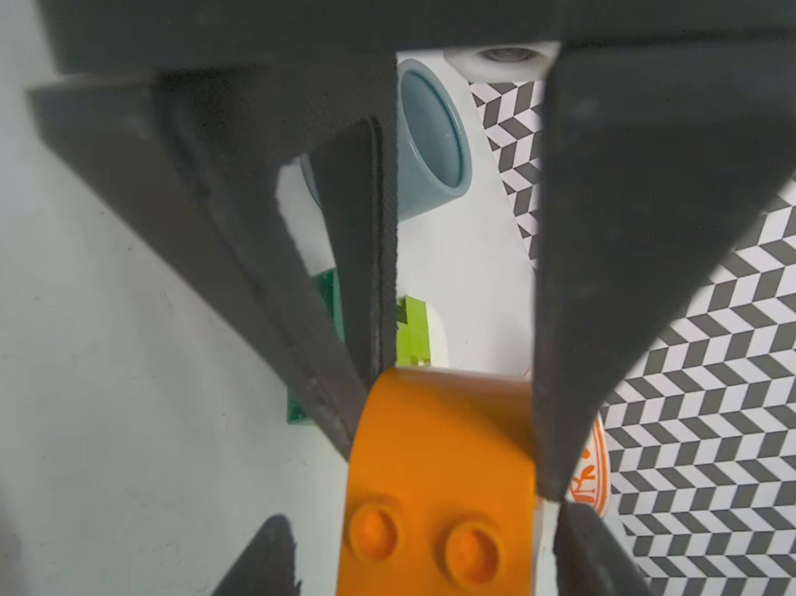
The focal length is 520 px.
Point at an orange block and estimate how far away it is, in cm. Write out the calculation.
Position in the image: (441, 494)
Endpoints: (345, 521), (532, 532)
Size in pixels = sqrt((532 - 345)**2 + (532 - 521)**2) = 187 px
Actual size ~ 3.2 cm
Depth = focal length * actual size / size in pixels = 520 * 3.2 / 187 = 8.9 cm
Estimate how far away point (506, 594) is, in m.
0.084
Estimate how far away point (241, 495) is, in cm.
21.6
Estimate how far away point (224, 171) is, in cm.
6.5
